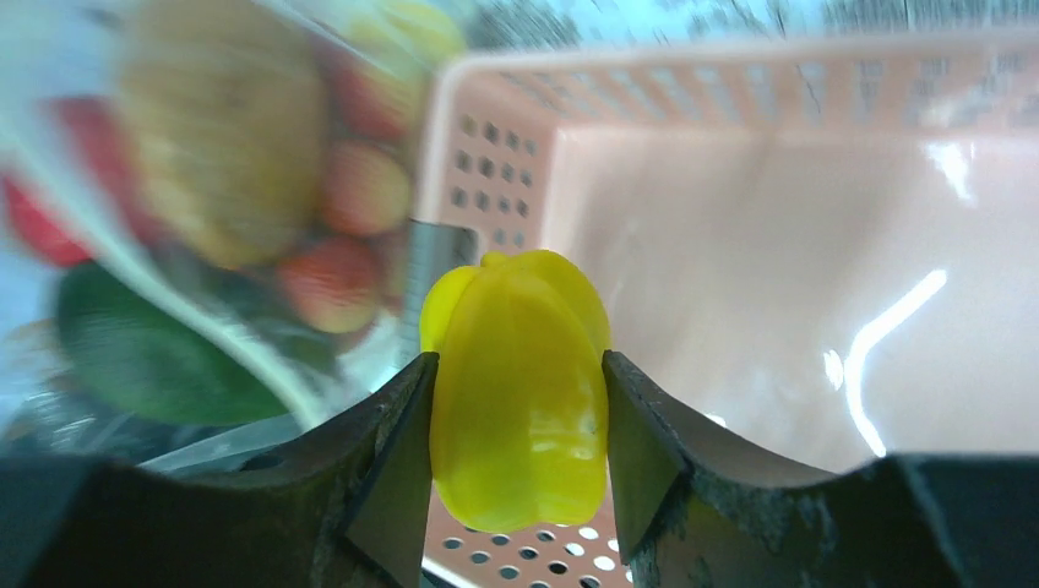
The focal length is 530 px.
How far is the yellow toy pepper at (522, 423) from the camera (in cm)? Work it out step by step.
True span: about 6.7 cm
Edges: (509, 256), (530, 525)
Span in pixels = sqrt((530 - 509)^2 + (525 - 256)^2) = 270 px
Distance from the camera = focal length * true span / span in pixels = 530 * 6.7 / 270 = 13.2 cm
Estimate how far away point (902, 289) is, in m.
0.201
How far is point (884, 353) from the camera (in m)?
0.205
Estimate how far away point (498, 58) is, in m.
0.193
